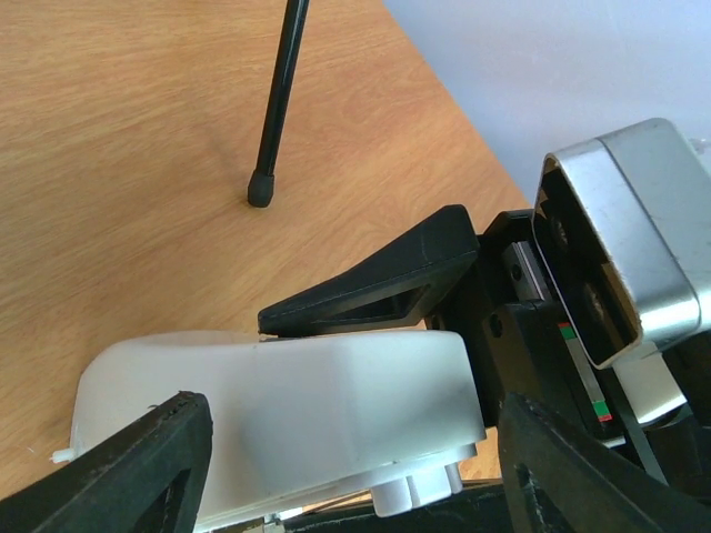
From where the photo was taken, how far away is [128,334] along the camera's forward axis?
0.790 feet

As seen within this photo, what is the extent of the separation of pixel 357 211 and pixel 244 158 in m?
0.11

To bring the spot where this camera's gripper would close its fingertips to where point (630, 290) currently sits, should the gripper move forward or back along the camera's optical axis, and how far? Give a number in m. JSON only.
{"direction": "back", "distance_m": 0.019}

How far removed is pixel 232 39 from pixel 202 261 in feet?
0.71

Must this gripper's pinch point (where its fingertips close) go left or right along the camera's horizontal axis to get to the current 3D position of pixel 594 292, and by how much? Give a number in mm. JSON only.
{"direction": "right", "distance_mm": 52}

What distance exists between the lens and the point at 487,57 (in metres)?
0.56

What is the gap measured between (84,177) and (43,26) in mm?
112

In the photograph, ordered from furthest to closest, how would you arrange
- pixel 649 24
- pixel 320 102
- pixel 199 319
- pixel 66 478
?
pixel 649 24 → pixel 320 102 → pixel 199 319 → pixel 66 478

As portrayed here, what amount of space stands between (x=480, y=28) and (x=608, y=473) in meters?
0.60

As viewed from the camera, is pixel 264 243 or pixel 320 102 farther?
pixel 320 102

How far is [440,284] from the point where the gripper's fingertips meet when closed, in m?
0.07

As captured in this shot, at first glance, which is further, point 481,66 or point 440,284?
point 481,66

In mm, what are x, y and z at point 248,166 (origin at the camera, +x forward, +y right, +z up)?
(334, -80, 75)

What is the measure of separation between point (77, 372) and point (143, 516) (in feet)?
0.60

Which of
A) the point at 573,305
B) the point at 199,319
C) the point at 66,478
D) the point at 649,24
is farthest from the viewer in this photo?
the point at 649,24

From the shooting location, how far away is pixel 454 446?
9.4 centimetres

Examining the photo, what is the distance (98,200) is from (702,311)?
0.937 ft

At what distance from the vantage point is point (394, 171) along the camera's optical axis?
43.9 cm

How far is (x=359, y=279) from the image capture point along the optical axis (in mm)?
140

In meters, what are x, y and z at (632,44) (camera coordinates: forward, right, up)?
(0.480, 0.313, 0.243)

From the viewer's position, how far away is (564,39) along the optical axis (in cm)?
51.0

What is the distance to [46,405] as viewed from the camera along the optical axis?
0.682 feet

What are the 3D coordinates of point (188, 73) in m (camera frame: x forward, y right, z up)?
(0.334, -0.127, 0.147)

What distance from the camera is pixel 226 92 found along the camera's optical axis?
0.35 m

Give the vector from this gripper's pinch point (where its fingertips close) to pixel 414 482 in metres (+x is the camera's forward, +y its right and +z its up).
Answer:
(-0.007, 0.012, -0.011)

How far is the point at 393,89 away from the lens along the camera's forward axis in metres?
0.50
